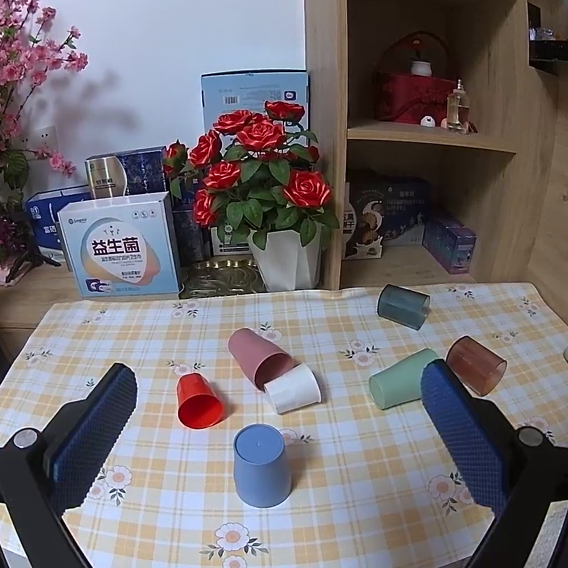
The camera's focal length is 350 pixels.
Would a block dropped immediately to the image-right of the red cup at pixel 200,410 crowd the space between the red cup at pixel 200,410 and the brown cup at pixel 477,366?
Yes

Of the statements the blue cup at pixel 261,459 is nearer or the red cup at pixel 200,410 is nearer, regarding closeness to the lens, which one holds?
The blue cup is nearer

Suppose the robot picks up the red cup at pixel 200,410, then the white cup at pixel 296,389. Which way does its hand move between the picks, right or left?
Right

Looking from the camera, where would a wedge on the pink cup at pixel 261,358 stop it from drifting sideways into the brown cup at pixel 477,366, left or right?
Right

